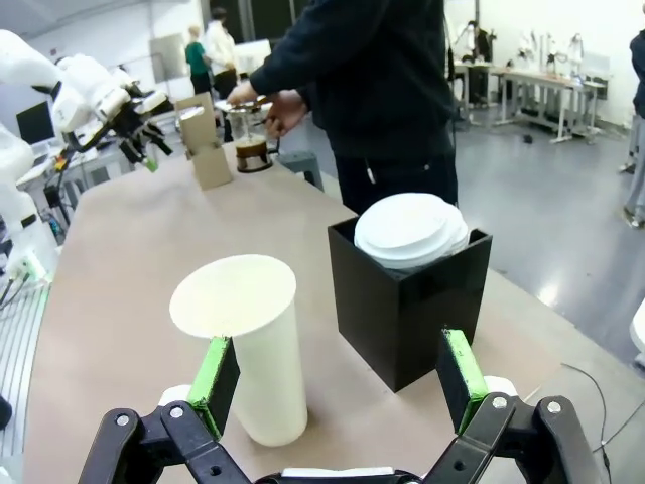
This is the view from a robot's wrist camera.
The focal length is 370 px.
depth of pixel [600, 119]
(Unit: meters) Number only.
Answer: 4.695
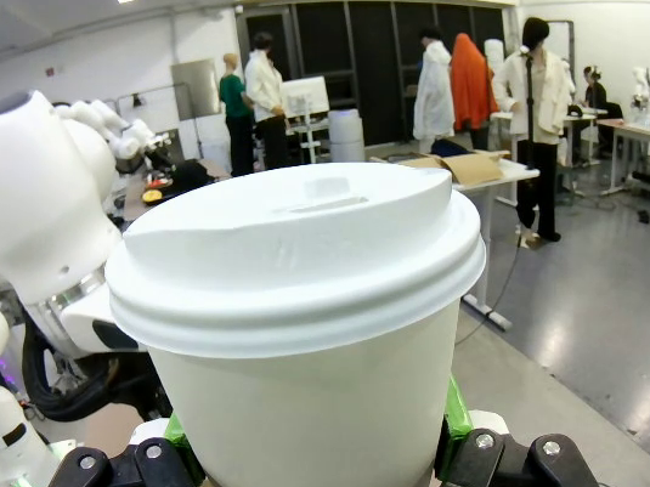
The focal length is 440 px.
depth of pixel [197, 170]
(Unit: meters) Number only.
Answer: 2.084
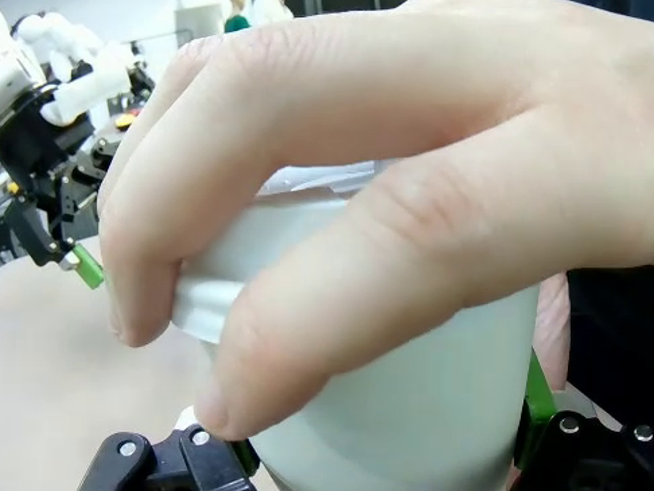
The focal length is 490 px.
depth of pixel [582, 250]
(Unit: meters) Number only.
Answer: 0.067
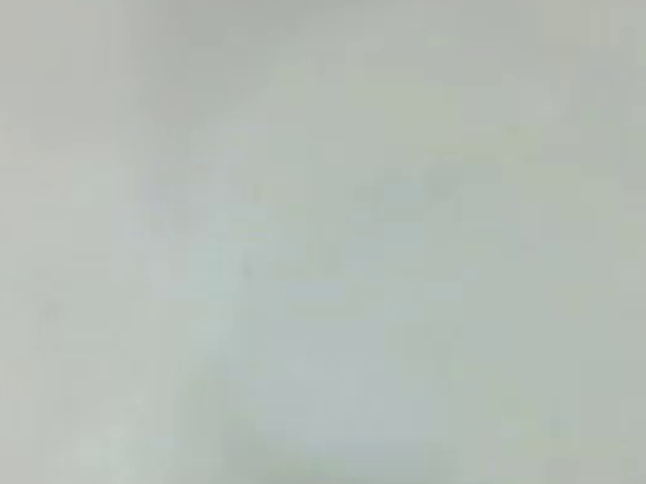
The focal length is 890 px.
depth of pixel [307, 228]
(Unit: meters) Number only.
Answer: 0.330
